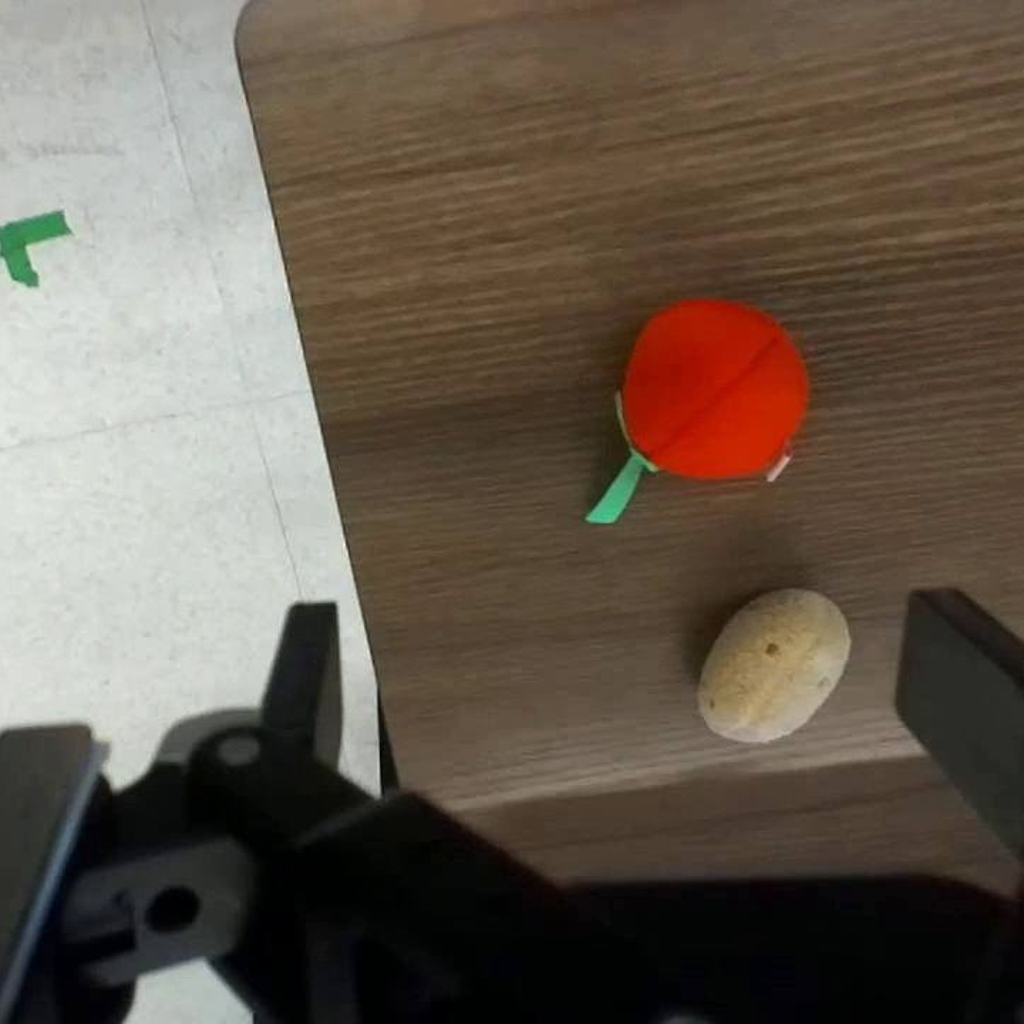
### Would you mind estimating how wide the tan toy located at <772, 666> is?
1.7 in.

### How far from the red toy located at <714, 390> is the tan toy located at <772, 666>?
3.8 in.

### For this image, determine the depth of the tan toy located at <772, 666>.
13.6 in.

